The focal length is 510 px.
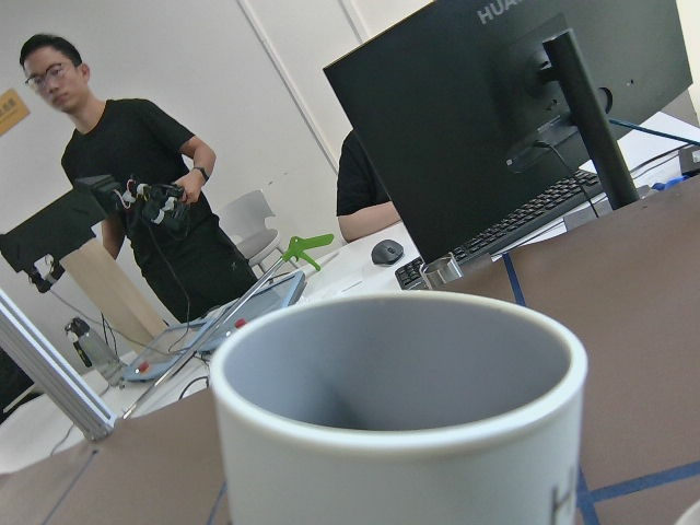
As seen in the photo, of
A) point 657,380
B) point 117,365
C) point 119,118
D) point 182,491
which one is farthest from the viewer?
point 119,118

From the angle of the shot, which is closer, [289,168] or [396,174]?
[396,174]

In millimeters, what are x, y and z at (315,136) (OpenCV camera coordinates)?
(-185, -645, 2618)

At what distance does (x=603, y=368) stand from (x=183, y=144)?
1.812 meters

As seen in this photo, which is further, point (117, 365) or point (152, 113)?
point (152, 113)

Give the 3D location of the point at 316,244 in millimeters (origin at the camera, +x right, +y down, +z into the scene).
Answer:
(-100, -47, 1448)

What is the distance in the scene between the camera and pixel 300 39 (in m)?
2.431

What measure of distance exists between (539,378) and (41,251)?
174.1 centimetres

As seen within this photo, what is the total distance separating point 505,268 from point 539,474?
0.619 metres

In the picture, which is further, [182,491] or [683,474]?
[182,491]

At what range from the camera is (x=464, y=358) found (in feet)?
0.484

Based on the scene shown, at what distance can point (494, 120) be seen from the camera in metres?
0.710

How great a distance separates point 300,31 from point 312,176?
71.1cm

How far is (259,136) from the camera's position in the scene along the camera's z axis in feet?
8.663

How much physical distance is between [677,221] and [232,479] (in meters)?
0.620

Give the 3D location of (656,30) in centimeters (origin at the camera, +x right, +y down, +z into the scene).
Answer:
(45.9, -34.7, 75.6)

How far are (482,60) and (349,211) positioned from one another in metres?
0.852

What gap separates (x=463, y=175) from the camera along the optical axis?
723mm

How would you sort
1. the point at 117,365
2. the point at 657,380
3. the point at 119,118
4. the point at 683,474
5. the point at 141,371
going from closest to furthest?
the point at 683,474
the point at 657,380
the point at 141,371
the point at 117,365
the point at 119,118

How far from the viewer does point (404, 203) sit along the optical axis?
28.31 inches

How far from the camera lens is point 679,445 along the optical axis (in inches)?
14.10

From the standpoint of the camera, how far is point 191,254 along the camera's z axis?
1.941 metres

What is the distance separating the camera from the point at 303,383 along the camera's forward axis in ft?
0.479
